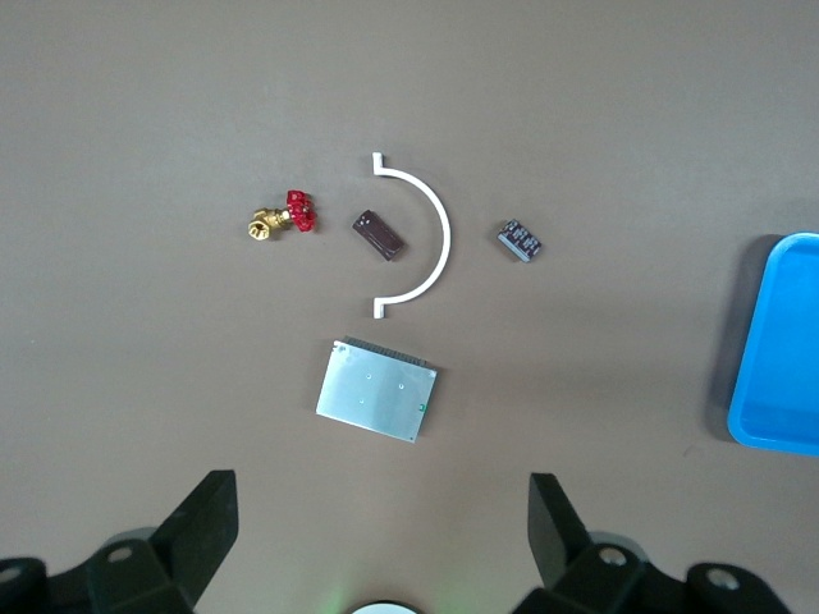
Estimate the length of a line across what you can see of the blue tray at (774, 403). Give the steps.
Physical size ~ 24.6 cm
Edges: (773, 248), (773, 449)
Size in the image = 449 - 248 = 201 px
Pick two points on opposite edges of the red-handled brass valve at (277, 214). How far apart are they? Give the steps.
Physical size ~ 7.3 cm
Edges: (252, 220), (311, 208)
Size in the image = sqrt((311 - 252)**2 + (220 - 208)**2) = 60 px
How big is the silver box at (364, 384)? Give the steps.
Physical size ~ 12.9 cm
Edges: (326, 373), (426, 404)
Size in the image = sqrt((426 - 326)**2 + (404 - 373)**2) = 105 px
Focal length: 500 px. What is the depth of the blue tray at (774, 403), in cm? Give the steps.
Distance from the camera = focal length * physical size / size in the image = 500 * 24.6 / 201 = 61.2 cm
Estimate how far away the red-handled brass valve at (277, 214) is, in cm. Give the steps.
Distance from the camera = focal length * physical size / size in the image = 500 * 7.3 / 60 = 60.8 cm
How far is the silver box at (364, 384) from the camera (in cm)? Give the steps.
Distance from the camera = focal length * physical size / size in the image = 500 * 12.9 / 105 = 61.4 cm
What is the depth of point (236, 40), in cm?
58.7
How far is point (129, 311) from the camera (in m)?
0.650
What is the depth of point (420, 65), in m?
0.580
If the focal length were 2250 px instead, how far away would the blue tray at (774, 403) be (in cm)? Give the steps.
Distance from the camera = focal length * physical size / size in the image = 2250 * 24.6 / 201 = 275.4 cm
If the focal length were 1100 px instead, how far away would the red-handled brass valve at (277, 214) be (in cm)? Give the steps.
Distance from the camera = focal length * physical size / size in the image = 1100 * 7.3 / 60 = 133.8 cm
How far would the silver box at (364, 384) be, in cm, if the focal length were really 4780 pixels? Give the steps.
Distance from the camera = focal length * physical size / size in the image = 4780 * 12.9 / 105 = 587.3 cm
